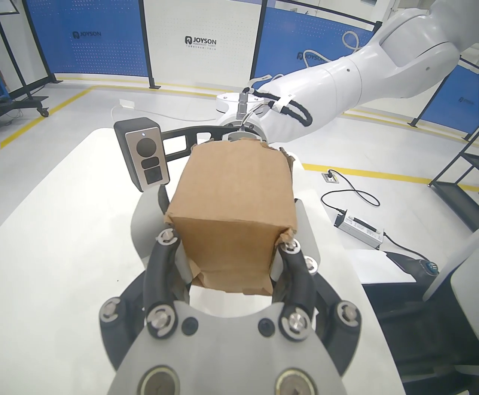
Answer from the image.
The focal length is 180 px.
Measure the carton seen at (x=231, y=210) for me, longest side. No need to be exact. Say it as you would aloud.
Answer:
one hundred fourteen millimetres
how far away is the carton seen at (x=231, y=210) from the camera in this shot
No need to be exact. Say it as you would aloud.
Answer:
ninety-four millimetres
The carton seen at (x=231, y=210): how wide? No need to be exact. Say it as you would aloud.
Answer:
sixty-eight millimetres
